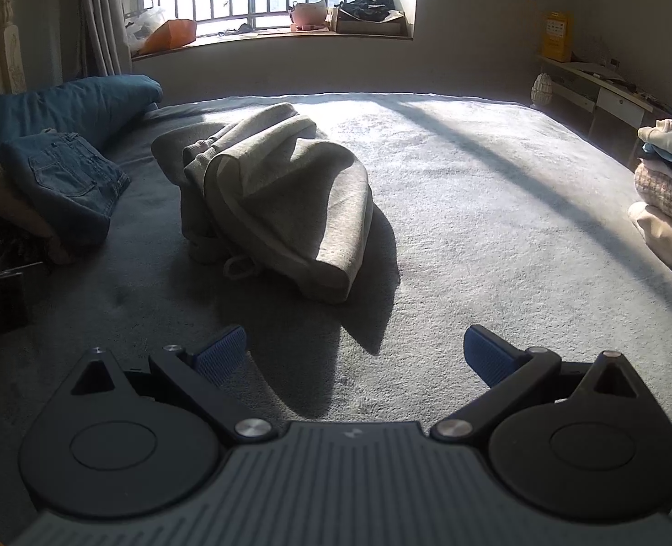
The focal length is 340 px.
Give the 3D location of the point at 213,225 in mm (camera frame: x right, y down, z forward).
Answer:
(-136, -52, 358)

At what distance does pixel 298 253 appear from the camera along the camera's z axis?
1.071 feet

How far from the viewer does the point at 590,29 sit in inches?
44.81

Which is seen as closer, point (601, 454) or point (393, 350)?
point (601, 454)

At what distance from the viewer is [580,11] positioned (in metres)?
1.089

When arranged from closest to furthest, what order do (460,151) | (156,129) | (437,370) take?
(437,370)
(460,151)
(156,129)

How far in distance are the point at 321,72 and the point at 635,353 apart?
5.556 feet

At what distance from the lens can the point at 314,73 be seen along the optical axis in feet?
4.884

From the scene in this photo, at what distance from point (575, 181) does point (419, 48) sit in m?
1.280

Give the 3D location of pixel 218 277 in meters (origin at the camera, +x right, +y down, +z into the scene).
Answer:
(-0.132, 0.006, 0.367)

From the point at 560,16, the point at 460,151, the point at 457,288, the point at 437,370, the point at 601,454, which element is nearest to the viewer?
the point at 601,454

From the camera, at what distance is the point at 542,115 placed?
91.1cm

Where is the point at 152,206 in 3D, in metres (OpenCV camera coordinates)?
(-0.305, -0.106, 0.498)

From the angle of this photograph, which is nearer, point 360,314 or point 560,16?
point 360,314

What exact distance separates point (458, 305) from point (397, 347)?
0.086 m

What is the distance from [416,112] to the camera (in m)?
0.808

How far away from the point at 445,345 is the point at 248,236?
21.7cm

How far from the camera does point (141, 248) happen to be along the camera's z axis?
0.415m

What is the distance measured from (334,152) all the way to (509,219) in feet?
0.897

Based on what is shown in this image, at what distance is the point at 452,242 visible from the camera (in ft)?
1.357

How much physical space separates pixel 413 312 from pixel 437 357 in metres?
0.057

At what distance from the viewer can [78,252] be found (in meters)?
0.386

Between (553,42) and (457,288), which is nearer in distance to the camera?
(457,288)
